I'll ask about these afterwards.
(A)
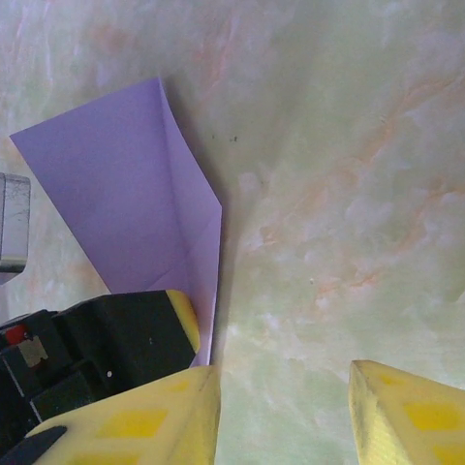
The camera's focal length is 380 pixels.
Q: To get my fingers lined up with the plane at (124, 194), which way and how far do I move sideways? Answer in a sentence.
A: Laterally, the plane at (124, 194) lies away from the gripper tips by 9.2 cm to the left.
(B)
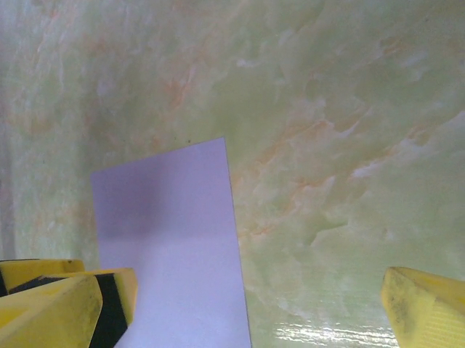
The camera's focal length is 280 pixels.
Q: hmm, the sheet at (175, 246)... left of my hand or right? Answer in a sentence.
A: To grasp the sheet at (175, 246), the jaws have to slide left.
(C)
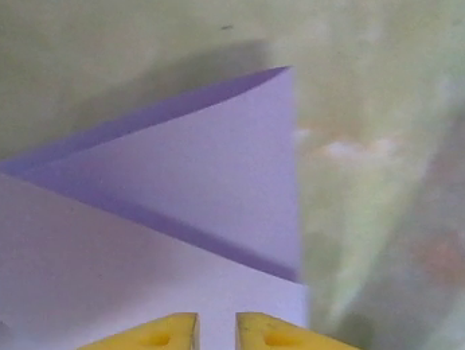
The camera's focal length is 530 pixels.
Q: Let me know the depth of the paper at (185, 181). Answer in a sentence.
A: The paper at (185, 181) sits 11.4 cm from the camera.
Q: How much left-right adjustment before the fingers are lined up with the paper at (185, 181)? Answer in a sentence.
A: The lateral offset of the paper at (185, 181) from the gripper fingertips is 0.7 cm to the left.
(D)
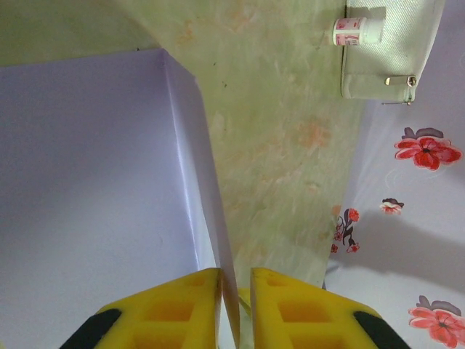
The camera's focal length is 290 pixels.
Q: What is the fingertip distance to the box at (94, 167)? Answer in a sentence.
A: The distance from the fingertips to the box at (94, 167) is 6.9 cm.
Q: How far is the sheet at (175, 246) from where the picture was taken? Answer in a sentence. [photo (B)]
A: The sheet at (175, 246) has a depth from the camera of 24.6 cm.
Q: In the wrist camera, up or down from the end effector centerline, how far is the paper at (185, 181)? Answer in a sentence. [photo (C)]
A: In end-effector coordinates, the vertical delta from the gripper's pointing axis to the paper at (185, 181) is 0.9 cm up.
